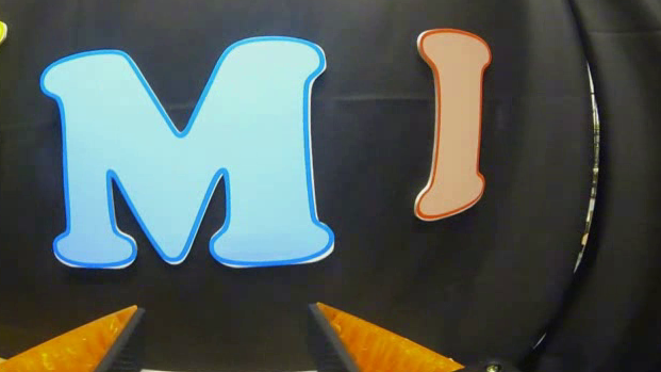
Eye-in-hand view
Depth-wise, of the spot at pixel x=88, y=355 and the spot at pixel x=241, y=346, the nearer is the spot at pixel x=88, y=355.
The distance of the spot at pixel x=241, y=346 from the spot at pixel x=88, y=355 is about 39.4 cm.
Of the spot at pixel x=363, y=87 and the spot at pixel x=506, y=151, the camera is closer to the spot at pixel x=363, y=87.
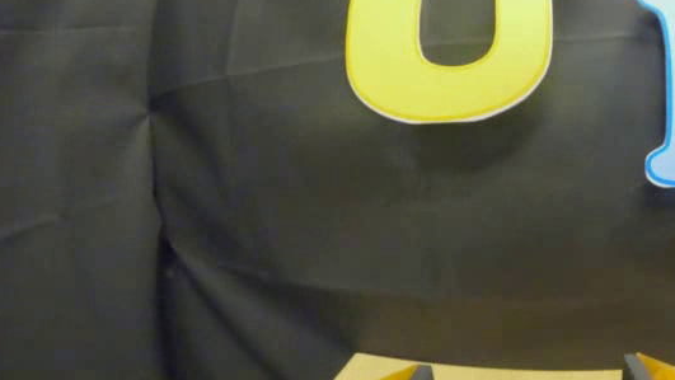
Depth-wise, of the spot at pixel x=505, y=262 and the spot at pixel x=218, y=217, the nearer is the spot at pixel x=505, y=262.
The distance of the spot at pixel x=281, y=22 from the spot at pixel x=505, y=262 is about 55.3 cm.
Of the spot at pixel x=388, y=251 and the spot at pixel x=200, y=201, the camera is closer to the spot at pixel x=388, y=251.
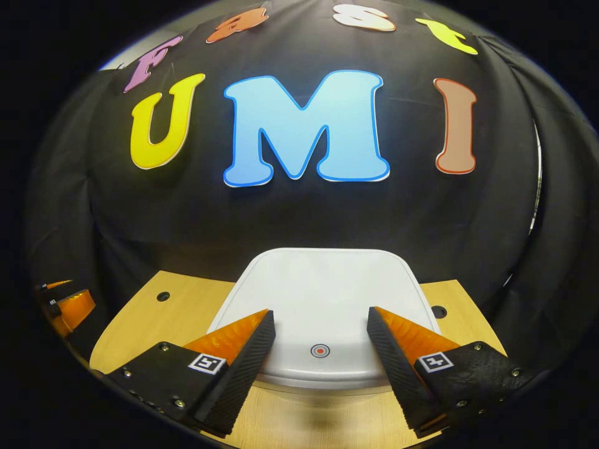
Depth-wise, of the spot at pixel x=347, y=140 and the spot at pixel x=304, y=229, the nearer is the spot at pixel x=347, y=140.
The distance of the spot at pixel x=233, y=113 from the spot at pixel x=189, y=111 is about 12.8 cm.
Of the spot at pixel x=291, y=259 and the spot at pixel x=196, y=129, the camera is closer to the spot at pixel x=291, y=259.
